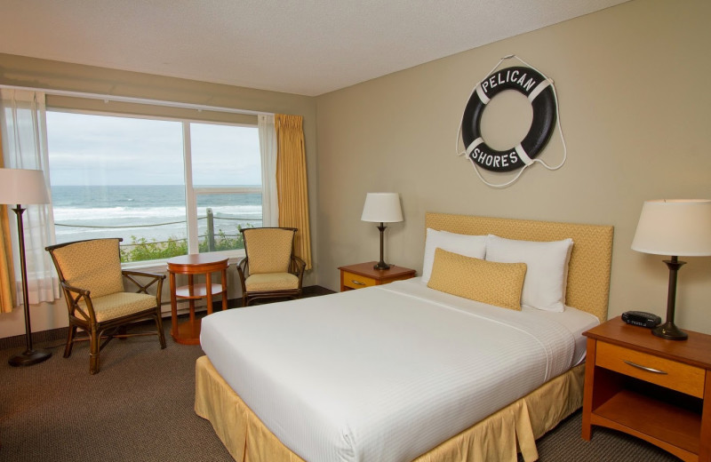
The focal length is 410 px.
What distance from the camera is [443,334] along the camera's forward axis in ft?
7.29

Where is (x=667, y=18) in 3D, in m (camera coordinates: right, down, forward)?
(1.77, -1.21, 2.34)

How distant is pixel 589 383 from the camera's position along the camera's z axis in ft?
7.39

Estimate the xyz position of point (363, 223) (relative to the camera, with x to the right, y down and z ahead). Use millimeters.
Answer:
(95, -85, 4668)

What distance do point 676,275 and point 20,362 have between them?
4.52 m

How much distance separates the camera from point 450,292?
3.01 m

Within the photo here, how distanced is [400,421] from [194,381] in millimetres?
2056

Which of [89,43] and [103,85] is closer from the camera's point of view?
[89,43]

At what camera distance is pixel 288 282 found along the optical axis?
13.6ft

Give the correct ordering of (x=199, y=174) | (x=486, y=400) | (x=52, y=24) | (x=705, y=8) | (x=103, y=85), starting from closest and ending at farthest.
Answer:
(x=486, y=400) → (x=705, y=8) → (x=52, y=24) → (x=103, y=85) → (x=199, y=174)

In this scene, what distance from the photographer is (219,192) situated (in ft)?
15.4

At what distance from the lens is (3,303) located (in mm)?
3506

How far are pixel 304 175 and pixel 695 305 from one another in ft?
12.8

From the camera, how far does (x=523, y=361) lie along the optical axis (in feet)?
6.66

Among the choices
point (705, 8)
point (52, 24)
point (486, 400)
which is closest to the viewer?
point (486, 400)

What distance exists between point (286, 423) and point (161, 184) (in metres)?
3.53

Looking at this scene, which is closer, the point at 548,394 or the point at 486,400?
the point at 486,400

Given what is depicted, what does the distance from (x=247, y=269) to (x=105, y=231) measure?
148 cm

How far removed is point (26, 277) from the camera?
10.8 ft

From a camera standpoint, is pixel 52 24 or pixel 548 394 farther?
pixel 52 24

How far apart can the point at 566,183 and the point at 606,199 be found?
0.28 meters

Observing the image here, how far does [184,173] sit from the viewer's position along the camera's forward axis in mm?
4520

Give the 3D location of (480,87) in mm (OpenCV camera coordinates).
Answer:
(995, -1144, 3297)
